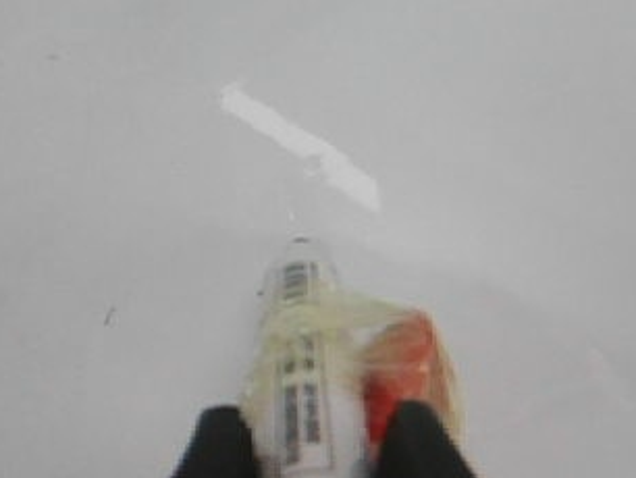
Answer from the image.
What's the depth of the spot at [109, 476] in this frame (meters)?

The depth of the spot at [109, 476] is 0.228 meters.

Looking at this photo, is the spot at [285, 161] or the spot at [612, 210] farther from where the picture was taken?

Comparing how far the spot at [285, 161] and the spot at [612, 210] are from the camera, the farther is the spot at [285, 161].

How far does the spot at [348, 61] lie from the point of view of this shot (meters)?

The distance from the camera to the spot at [348, 61] comes out to 0.214 meters.

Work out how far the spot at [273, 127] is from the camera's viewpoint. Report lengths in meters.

The image puts the spot at [273, 127] at a depth of 0.221 meters.

